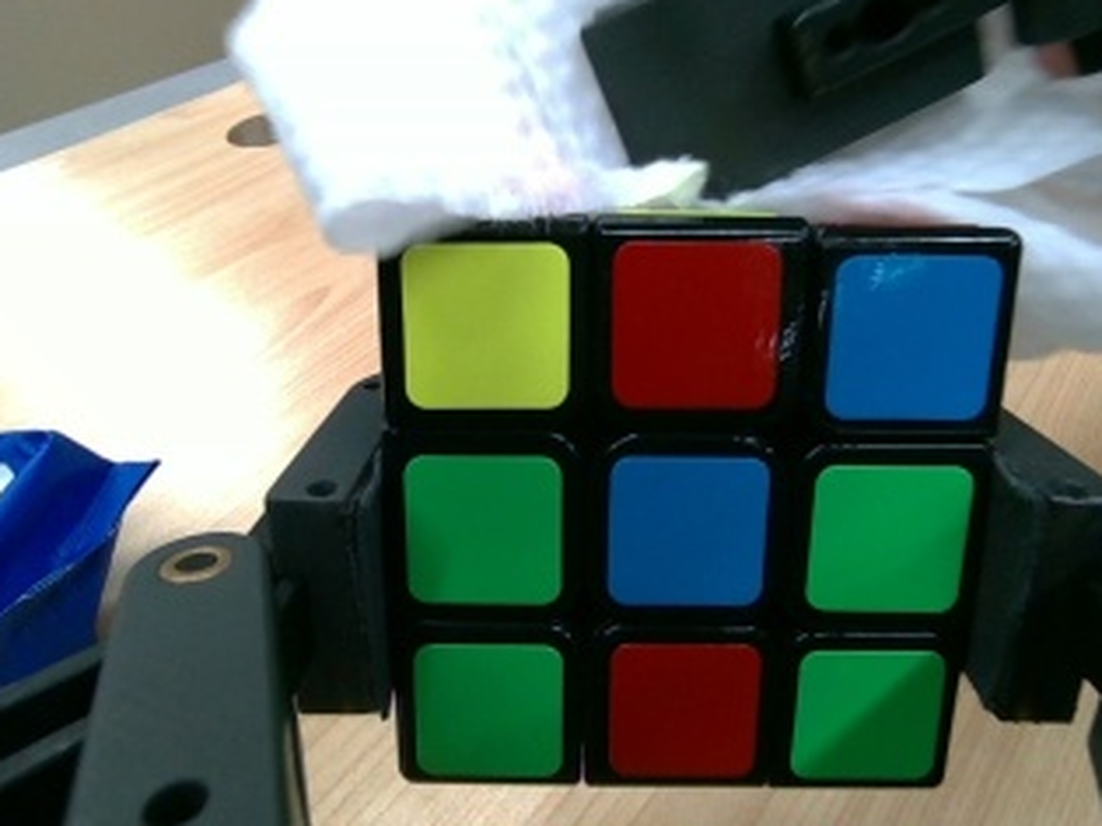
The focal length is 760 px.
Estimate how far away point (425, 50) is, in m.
0.087
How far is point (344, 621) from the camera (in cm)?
7.3
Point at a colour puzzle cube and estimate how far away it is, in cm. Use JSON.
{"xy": [694, 502], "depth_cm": 7.6}
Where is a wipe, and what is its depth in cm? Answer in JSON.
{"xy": [432, 106], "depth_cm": 8.7}
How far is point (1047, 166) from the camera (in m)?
0.083
